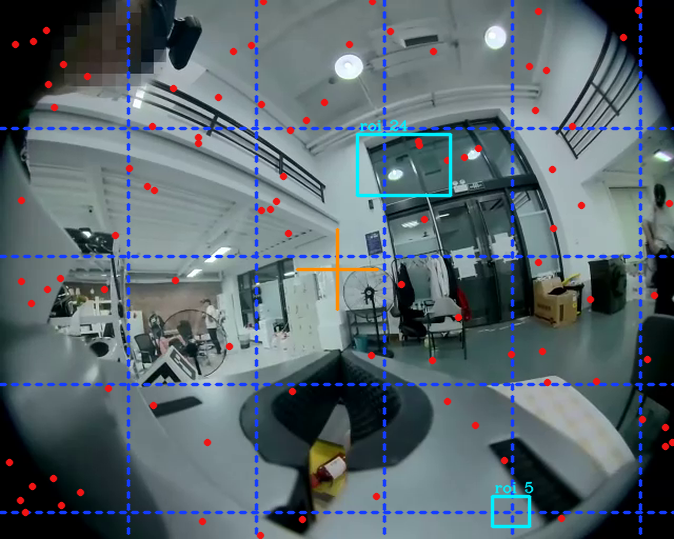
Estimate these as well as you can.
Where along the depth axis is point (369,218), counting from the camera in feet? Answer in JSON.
{"estimate_ft": 10}
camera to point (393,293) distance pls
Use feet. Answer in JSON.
{"estimate_ft": 9}
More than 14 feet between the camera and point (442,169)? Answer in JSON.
{"estimate": false}
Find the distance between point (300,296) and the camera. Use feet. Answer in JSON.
{"estimate_ft": 10}
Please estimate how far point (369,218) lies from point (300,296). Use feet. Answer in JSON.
{"estimate_ft": 7}
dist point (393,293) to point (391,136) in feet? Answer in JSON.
{"estimate_ft": 11}
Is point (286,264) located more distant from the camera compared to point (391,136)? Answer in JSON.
{"estimate": true}
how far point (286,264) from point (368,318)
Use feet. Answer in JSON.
{"estimate_ft": 9}
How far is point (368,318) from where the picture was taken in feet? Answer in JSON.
{"estimate_ft": 8}
